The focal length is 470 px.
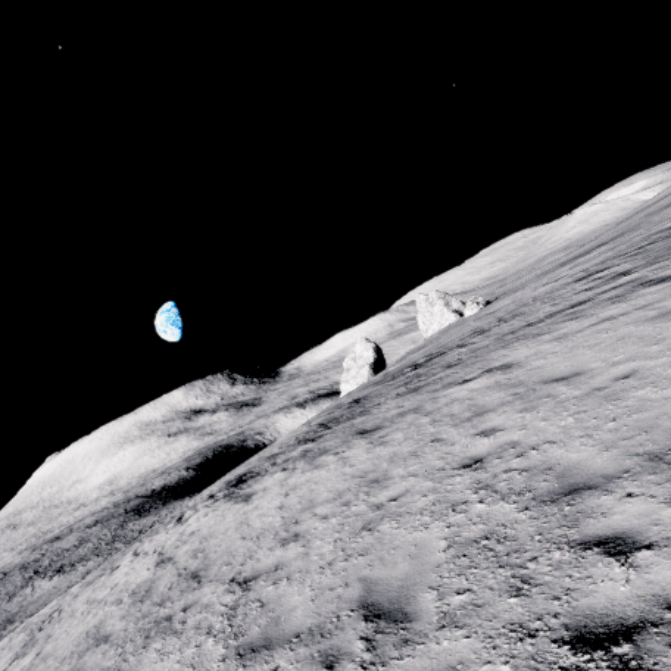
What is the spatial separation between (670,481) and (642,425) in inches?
54.6

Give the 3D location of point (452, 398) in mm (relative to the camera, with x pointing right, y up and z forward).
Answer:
(2901, -1579, 12004)

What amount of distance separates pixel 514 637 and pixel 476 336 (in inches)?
678

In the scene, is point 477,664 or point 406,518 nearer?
point 477,664

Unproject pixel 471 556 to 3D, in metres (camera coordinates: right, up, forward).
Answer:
(1.48, -2.43, 5.30)

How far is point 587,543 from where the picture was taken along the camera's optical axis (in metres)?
4.55

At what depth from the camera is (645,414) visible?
247 inches

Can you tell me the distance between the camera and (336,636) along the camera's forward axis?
5173mm

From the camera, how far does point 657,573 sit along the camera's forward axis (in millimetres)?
3833

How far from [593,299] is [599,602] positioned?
1214 cm

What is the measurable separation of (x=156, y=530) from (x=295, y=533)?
15232 mm

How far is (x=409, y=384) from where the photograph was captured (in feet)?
57.8

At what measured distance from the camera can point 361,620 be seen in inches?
205

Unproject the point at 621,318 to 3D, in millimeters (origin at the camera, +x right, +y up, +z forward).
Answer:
(6287, 367, 10674)

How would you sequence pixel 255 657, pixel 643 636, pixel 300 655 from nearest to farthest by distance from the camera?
pixel 643 636 → pixel 300 655 → pixel 255 657

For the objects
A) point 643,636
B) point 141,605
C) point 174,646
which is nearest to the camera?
point 643,636

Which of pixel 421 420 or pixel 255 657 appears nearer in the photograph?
pixel 255 657

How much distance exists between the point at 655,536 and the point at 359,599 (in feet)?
10.4

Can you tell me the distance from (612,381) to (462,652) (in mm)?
5346

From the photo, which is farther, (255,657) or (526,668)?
(255,657)

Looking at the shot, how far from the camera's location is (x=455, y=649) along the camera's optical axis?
413cm

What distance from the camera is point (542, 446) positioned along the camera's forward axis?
6893 millimetres

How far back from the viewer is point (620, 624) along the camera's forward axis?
3562 mm
